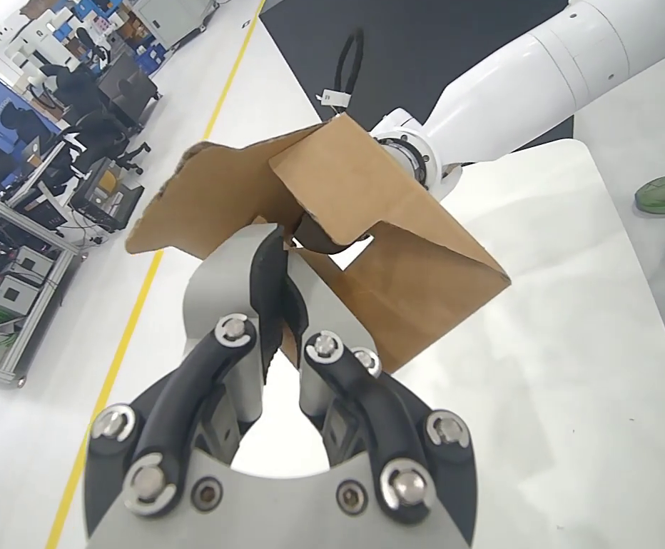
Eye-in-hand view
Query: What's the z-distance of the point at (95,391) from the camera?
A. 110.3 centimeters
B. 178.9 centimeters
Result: B
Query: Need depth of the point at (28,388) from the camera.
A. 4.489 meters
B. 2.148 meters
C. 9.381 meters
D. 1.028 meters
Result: B
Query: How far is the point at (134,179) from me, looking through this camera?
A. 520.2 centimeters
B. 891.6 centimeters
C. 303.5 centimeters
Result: C
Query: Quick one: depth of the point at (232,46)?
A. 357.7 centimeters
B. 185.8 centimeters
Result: A
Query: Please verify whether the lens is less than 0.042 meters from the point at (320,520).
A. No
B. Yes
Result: A
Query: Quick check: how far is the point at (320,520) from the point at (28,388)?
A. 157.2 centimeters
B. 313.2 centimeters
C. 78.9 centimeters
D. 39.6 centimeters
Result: B
